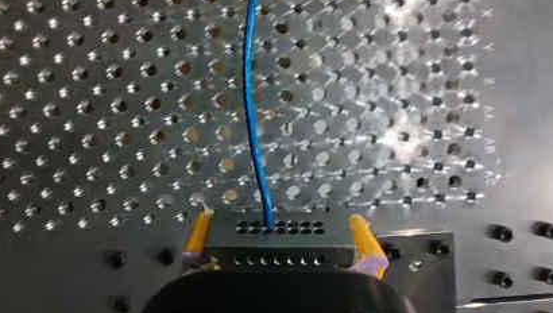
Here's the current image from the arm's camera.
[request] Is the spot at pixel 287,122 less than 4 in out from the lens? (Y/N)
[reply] N
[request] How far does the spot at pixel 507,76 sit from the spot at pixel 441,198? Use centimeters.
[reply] 8.4 cm
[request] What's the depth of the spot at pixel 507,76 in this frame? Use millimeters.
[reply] 248 mm
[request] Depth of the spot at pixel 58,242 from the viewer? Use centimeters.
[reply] 25.0 cm
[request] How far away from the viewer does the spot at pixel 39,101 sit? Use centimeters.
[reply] 24.2 cm
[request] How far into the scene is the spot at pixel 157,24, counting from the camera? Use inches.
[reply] 9.4 in
